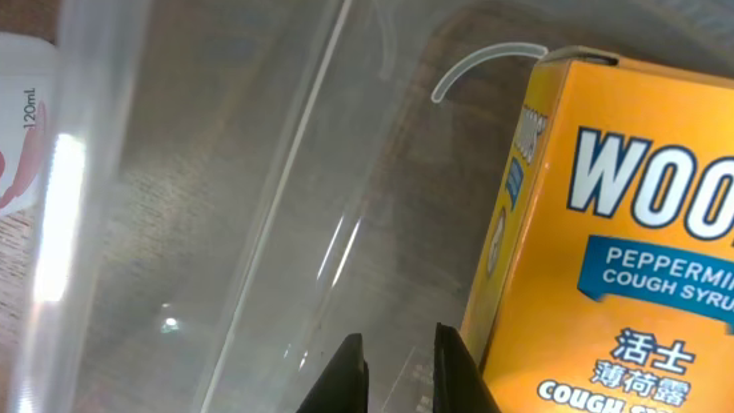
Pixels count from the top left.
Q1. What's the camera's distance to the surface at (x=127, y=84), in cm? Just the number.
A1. 13.9

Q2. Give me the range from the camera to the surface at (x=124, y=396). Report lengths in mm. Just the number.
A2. 177

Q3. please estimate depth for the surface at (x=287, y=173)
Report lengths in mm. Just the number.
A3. 134

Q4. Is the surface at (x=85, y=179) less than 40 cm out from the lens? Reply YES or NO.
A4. YES

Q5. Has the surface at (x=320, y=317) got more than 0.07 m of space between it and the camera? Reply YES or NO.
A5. YES

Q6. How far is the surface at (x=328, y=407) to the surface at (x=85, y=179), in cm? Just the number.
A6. 13.4

